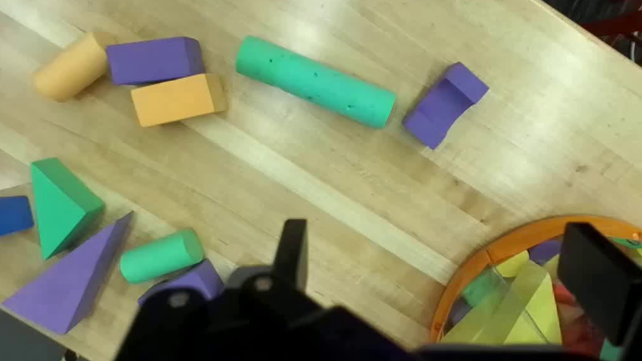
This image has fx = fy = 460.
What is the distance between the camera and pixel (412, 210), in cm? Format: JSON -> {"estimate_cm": 48.3}
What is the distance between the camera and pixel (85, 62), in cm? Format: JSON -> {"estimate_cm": 46.3}
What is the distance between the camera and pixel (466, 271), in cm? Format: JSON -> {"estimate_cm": 46.8}
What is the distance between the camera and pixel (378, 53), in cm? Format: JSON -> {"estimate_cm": 46.3}
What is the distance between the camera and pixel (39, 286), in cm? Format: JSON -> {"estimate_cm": 50.1}
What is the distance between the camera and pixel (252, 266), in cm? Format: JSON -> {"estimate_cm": 50.4}
